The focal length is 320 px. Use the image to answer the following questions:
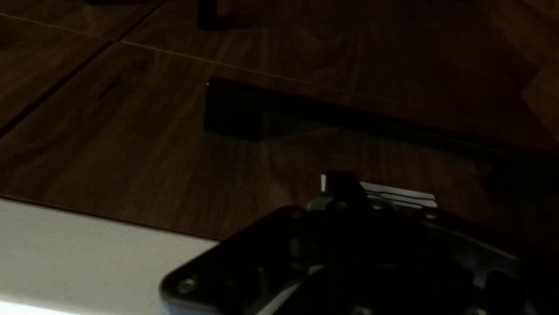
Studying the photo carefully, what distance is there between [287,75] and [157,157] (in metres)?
0.133

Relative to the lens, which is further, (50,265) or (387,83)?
(387,83)

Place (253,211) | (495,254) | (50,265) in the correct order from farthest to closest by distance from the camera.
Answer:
1. (253,211)
2. (50,265)
3. (495,254)

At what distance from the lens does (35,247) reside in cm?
12.8

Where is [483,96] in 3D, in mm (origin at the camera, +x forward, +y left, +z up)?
(299, -188, 58)

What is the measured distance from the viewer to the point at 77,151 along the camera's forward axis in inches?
6.65

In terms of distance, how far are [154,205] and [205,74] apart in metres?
0.127

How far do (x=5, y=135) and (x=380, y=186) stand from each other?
20.7 centimetres

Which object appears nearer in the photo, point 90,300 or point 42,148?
point 90,300

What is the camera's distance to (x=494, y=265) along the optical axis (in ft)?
0.331

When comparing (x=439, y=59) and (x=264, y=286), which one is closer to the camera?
(x=264, y=286)

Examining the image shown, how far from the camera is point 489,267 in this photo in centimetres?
10.3

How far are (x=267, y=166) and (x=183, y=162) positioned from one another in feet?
0.153

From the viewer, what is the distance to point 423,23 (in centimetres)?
41.9

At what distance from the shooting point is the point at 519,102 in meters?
0.305

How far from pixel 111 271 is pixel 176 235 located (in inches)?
1.11

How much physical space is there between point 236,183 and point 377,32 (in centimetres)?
28.5

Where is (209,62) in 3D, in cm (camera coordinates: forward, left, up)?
(25.8, 5.8, 7.7)

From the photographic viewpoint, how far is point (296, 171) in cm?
18.8

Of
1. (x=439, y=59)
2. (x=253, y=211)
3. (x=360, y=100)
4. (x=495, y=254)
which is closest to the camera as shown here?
(x=495, y=254)

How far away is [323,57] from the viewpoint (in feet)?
0.983

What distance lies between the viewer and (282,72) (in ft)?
0.878

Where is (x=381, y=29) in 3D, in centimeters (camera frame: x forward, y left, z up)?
(38.0, -11.9, 15.4)
